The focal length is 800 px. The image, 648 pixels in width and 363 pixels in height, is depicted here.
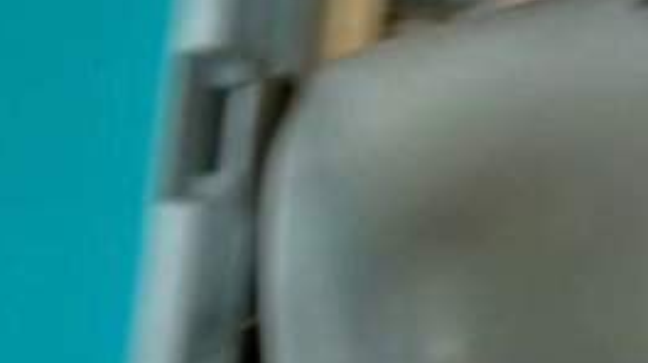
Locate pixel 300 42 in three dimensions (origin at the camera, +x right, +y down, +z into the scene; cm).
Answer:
(-0.6, -3.4, 19.9)

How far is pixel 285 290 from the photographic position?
0.507 ft

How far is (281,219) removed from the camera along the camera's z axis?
0.154 meters

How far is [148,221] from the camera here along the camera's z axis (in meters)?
0.256

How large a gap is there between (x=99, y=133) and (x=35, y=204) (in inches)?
1.36

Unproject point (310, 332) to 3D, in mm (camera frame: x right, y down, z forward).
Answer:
(-3, 29, 155)

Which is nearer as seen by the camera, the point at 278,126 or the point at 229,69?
the point at 229,69

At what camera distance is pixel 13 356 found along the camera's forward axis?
26.7cm

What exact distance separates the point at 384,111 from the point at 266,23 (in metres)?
0.054

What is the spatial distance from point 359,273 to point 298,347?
19 mm

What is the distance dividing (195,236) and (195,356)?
0.026 meters

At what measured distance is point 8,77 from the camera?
26.4 centimetres

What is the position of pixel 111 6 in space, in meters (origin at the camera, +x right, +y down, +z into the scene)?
(-0.070, -0.057, 0.256)

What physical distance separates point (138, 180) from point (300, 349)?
121mm

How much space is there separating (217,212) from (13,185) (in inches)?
5.08

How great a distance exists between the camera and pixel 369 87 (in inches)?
5.47

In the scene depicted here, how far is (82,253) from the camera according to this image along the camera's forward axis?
26.2cm

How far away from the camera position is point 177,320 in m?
0.156

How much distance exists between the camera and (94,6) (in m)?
0.257
